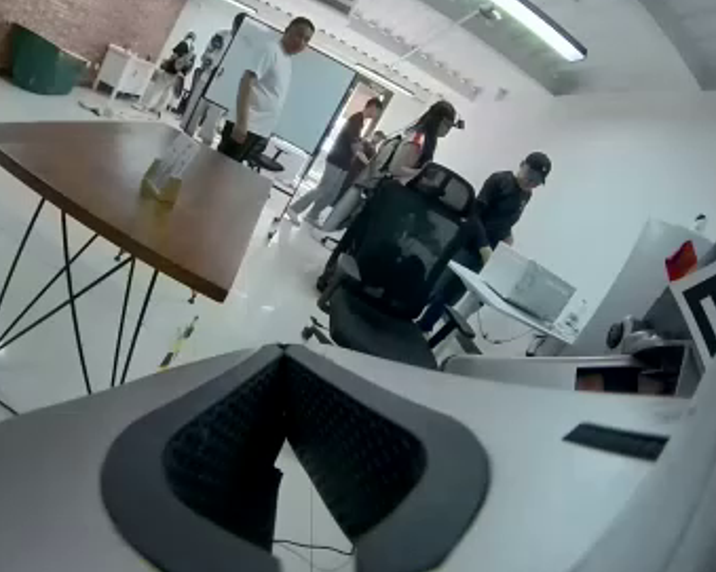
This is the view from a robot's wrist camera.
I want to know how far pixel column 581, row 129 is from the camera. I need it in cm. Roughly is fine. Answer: 281 centimetres
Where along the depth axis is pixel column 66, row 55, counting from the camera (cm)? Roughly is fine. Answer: 189 centimetres
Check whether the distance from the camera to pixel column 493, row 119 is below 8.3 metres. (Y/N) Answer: Y
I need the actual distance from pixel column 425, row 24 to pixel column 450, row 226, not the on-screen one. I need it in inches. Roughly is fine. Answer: 132 inches
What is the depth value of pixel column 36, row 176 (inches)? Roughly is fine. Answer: 14 inches
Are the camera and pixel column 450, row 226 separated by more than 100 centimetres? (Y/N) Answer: Y
